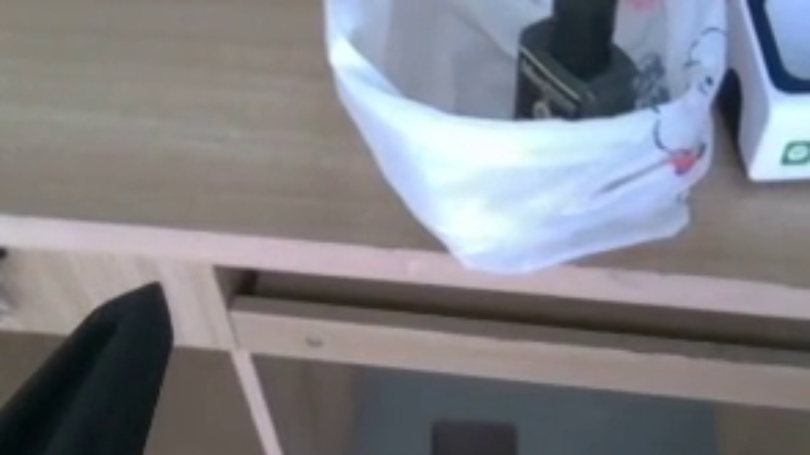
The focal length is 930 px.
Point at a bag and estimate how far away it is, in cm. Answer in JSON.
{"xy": [533, 194], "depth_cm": 44.3}
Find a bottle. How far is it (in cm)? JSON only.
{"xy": [577, 70], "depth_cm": 45.1}
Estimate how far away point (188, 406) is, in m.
1.11
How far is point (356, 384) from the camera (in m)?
1.25
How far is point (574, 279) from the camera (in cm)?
51.3
